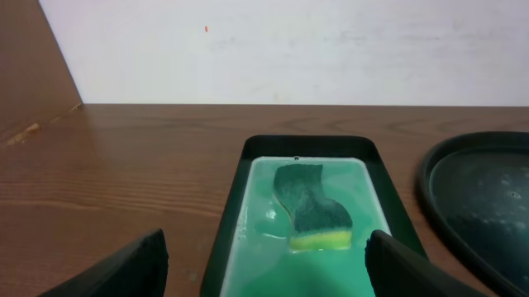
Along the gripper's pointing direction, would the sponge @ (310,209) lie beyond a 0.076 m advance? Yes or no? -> yes
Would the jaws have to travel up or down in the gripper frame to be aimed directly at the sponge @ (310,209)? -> It's down in the gripper's frame.
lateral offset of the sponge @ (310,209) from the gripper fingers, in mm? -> That's 47 mm to the right.
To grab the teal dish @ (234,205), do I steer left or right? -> Going by the photo, left.
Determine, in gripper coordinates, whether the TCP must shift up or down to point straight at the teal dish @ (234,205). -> Move down.
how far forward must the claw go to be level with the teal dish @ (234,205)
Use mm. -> 195 mm along the approach axis.
